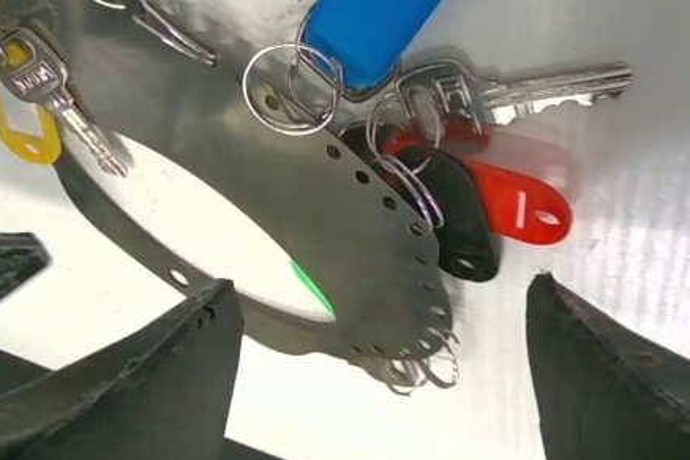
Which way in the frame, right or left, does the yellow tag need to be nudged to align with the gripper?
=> right
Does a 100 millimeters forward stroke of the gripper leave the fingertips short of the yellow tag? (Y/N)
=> N
